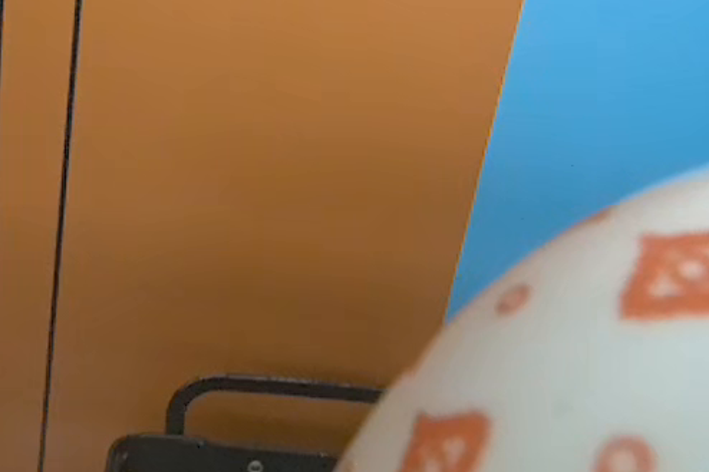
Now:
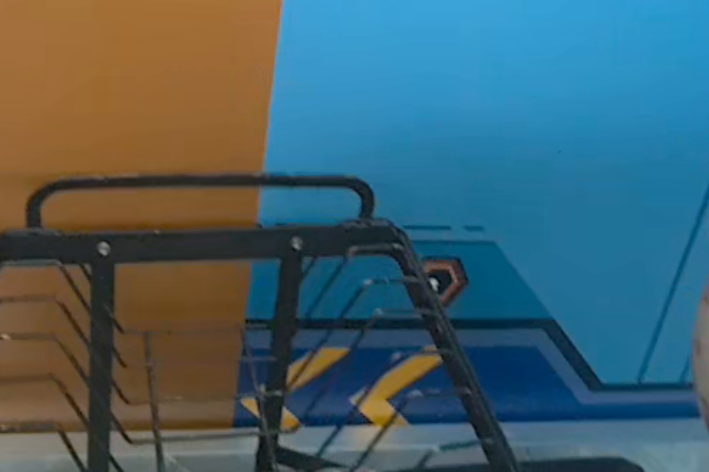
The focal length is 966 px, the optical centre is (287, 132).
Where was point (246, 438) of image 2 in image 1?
out of view
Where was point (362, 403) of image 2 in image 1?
out of view
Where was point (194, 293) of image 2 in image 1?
out of view
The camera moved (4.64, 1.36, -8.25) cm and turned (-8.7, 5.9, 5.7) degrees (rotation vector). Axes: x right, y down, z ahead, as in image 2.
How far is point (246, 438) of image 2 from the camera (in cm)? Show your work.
Same point in image 1: out of view, so can't triangulate
Estimated depth ≈ 71.8 cm
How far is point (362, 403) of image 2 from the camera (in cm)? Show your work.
Same point in image 1: out of view, so can't triangulate
Estimated depth ≈ 73.3 cm
